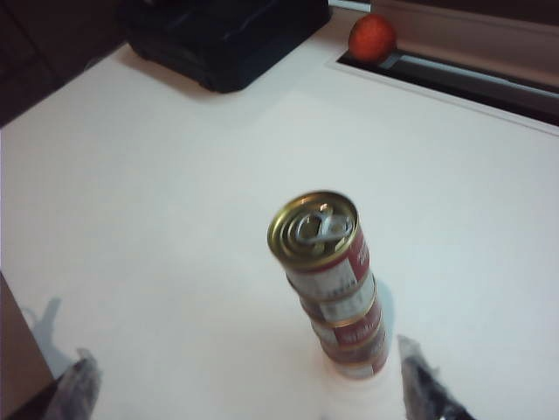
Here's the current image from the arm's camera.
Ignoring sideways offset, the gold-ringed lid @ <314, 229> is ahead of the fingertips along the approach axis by twelve centimetres.
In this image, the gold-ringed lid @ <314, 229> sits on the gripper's right.
